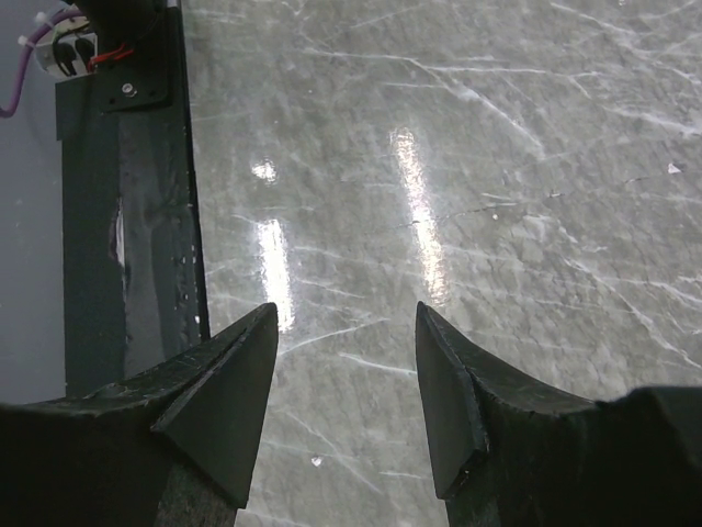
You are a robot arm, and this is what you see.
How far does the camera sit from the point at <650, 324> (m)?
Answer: 0.337
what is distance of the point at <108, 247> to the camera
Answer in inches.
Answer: 15.0
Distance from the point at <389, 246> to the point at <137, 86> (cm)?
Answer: 29.1
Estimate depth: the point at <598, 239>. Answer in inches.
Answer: 14.0
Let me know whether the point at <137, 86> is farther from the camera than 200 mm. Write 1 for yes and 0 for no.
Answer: 1
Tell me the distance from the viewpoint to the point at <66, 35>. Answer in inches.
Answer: 17.1
